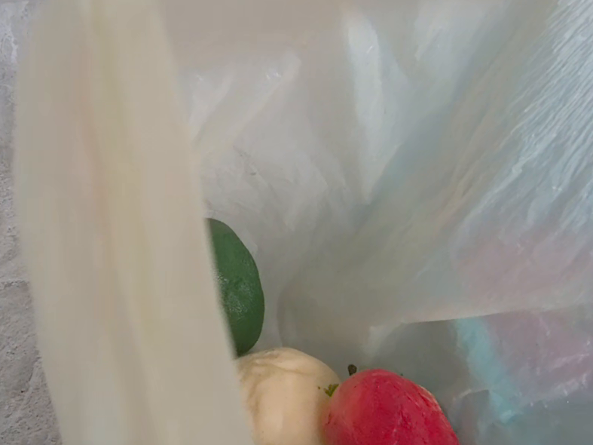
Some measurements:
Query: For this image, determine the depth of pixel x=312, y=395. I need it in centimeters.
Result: 16.8 cm
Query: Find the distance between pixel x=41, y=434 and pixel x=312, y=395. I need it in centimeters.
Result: 18.3 cm
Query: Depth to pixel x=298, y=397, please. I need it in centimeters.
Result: 16.6 cm
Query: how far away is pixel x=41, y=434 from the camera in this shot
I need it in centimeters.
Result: 26.5 cm
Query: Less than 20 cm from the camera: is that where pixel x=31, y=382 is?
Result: No
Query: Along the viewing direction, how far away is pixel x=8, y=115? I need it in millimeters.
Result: 371 mm
